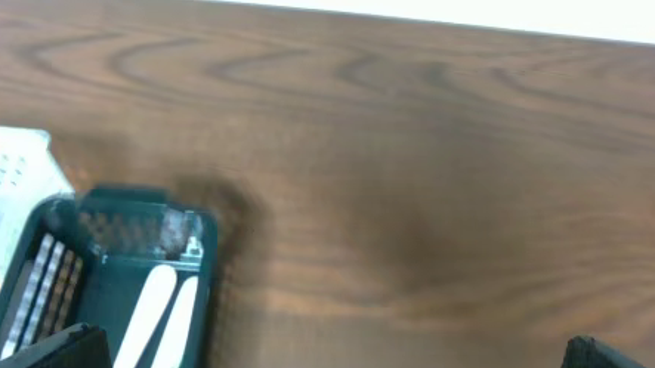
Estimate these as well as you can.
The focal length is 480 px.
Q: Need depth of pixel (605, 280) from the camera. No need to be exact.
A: About 41cm.
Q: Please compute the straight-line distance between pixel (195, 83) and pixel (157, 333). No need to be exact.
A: About 25cm.
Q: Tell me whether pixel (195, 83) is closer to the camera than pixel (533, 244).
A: No.
